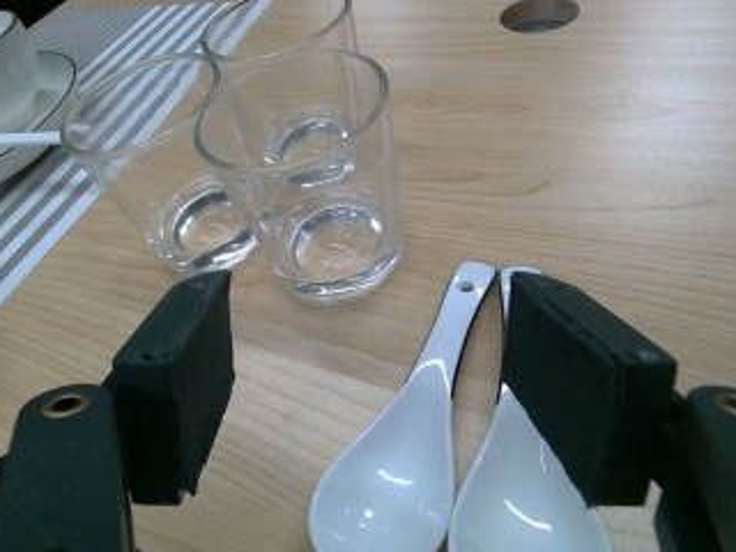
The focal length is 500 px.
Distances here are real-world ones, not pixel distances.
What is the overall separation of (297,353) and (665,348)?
14.1 cm

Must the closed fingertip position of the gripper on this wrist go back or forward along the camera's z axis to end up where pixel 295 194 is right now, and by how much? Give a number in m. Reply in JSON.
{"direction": "forward", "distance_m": 0.056}

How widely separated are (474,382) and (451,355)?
0.01 metres

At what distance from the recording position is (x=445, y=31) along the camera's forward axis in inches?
14.03

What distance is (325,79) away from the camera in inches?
8.09

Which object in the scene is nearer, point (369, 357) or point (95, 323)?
point (369, 357)

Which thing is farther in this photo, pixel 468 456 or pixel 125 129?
pixel 125 129

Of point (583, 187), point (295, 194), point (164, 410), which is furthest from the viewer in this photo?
point (583, 187)

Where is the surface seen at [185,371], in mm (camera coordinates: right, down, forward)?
(-26, 14, 70)

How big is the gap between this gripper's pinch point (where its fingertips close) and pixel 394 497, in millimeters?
78

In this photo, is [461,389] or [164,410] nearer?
[164,410]

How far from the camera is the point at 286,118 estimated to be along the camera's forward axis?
22.0cm

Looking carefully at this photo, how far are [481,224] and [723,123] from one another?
128 millimetres

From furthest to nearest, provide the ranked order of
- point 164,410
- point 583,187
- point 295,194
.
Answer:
1. point 583,187
2. point 295,194
3. point 164,410

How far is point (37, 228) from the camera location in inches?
11.90

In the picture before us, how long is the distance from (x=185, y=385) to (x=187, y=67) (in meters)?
0.20

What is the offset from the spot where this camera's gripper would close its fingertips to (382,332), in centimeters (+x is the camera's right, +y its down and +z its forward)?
(0.6, 1.7, 10.1)

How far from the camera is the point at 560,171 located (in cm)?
25.3

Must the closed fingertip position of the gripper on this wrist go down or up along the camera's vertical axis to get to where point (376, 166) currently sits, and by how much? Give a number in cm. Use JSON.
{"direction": "up", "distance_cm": 4.5}

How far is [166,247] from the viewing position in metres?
0.24

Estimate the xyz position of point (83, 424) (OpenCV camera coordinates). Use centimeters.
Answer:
(-3.5, 1.8, 5.8)

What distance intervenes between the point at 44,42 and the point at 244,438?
1.736 ft

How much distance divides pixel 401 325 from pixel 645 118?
0.17 metres

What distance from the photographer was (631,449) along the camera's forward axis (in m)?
0.07

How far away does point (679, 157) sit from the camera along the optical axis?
245 mm

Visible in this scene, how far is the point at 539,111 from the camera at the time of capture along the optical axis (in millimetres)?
284

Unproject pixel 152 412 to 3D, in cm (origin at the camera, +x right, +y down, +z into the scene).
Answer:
(-3.0, 1.9, 6.7)
